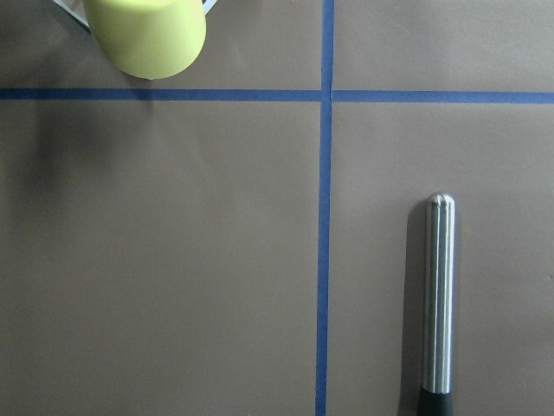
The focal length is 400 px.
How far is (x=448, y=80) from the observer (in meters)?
0.348

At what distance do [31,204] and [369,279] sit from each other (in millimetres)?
307

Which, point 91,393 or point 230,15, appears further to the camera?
point 91,393

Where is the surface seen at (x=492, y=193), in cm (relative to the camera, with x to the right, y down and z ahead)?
(19.0, -1.5, 35.6)

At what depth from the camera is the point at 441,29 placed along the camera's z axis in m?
0.345

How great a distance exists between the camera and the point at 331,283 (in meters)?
0.362

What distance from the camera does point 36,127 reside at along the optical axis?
351 millimetres

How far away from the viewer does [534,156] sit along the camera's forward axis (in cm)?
35.3

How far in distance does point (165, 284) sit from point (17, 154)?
0.566 feet

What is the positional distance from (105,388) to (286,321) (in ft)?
0.584

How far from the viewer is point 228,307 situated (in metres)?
0.363

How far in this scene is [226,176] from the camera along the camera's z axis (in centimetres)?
35.5

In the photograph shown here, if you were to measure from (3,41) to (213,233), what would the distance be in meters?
0.245

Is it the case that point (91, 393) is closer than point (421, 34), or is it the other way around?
point (421, 34)

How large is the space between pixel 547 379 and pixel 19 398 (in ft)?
1.596

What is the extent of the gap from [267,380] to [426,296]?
16.1cm

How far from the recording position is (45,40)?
34.5 cm

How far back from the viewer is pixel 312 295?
362 mm

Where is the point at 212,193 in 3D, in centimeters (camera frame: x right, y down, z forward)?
(-5.7, -1.5, 35.6)

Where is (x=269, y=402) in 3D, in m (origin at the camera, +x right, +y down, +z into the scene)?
(-0.007, 0.176, 0.370)
